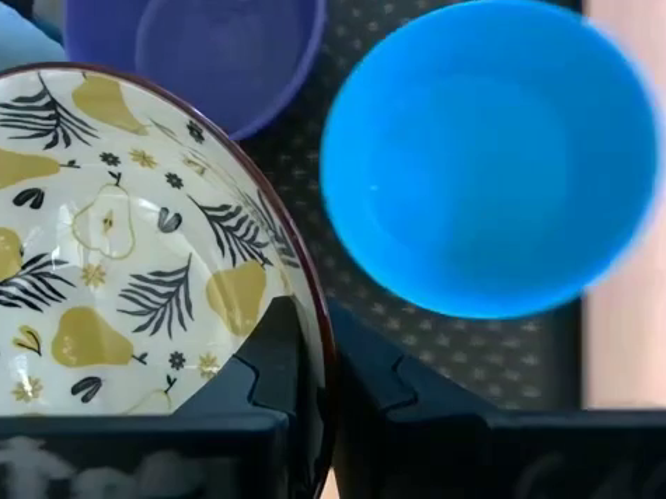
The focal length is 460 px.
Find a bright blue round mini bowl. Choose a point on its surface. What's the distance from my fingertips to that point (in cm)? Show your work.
Where the fingertips would meet: pixel (314, 324), depth ≈ 10.9 cm
Bright blue round mini bowl: pixel (490, 153), depth ≈ 20.8 cm
Forward = object depth − fingertip depth = 20.8 − 10.9 = 9.9 cm
Right of the fingertips ≈ 9.0 cm
Down from the fingertips ≈ -6.1 cm
Distance = √(forward² + right² + down²) = √(9.9² + 9.0² + (-6.1)²) = 14.7 cm
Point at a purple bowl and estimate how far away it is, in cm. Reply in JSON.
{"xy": [222, 48], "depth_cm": 23.6}
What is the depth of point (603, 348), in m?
0.21
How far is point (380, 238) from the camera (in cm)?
20.8
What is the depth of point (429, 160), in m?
0.21
